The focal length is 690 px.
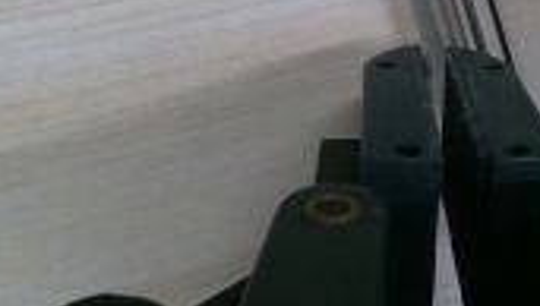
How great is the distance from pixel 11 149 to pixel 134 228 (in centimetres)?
2.0

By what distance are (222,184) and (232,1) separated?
28 millimetres

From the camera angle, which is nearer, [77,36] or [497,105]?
[497,105]

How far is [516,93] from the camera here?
0.284 ft

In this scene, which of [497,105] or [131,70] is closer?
[497,105]

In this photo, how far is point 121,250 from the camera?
0.105 metres

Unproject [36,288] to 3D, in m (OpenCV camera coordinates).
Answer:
(-0.032, 0.019, 0.104)

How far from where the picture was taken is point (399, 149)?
80 mm

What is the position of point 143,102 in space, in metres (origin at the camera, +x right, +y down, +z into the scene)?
(-0.018, -0.008, 0.106)

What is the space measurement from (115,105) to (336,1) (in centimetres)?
3.7

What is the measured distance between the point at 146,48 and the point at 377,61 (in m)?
0.035

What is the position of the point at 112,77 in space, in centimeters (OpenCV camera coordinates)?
(-2.3, -1.1, 10.5)

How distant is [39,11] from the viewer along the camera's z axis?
0.104 m

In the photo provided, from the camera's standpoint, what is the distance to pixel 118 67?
10.5 cm

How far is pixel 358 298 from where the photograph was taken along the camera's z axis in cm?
6.1

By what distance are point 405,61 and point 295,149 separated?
0.072 ft

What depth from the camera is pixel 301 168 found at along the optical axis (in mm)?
109

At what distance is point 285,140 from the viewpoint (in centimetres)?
10.8

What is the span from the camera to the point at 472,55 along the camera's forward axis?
3.79 inches

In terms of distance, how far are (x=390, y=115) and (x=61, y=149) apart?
48 mm
